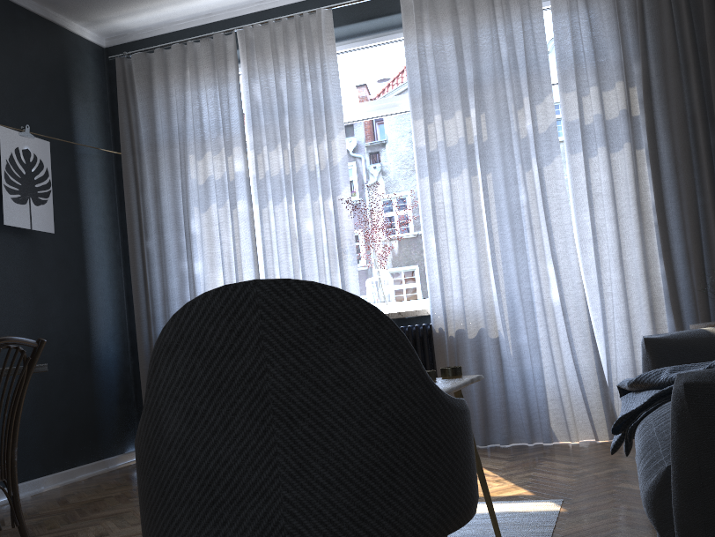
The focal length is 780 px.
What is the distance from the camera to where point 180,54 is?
5307 mm

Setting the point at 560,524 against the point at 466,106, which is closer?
the point at 560,524

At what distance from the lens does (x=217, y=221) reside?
5.21 m

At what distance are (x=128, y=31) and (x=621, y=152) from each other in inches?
137

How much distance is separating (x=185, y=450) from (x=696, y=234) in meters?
3.61

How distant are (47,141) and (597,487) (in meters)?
3.74

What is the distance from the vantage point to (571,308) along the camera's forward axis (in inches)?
170

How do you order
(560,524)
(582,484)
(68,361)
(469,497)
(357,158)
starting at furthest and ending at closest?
(357,158) → (68,361) → (582,484) → (560,524) → (469,497)

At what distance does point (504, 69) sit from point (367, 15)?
104 centimetres

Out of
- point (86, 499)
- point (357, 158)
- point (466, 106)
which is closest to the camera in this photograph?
point (86, 499)

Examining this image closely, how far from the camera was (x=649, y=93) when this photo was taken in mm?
4280

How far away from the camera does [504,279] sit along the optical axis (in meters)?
4.48

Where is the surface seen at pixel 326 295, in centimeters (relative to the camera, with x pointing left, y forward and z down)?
(5, 121, 4)

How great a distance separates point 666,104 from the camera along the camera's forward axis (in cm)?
429

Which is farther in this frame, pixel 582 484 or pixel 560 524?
pixel 582 484

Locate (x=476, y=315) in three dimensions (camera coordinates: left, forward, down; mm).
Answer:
(-701, 4559, 274)

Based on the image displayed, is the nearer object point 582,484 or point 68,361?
point 582,484

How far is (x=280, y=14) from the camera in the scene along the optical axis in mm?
5284

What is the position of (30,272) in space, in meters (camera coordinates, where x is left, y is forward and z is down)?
(1.95, 4.73, 0.03)

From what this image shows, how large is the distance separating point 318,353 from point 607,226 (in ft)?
11.5

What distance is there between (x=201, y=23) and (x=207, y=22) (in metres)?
0.05

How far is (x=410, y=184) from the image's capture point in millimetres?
5150

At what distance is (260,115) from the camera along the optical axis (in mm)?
5099
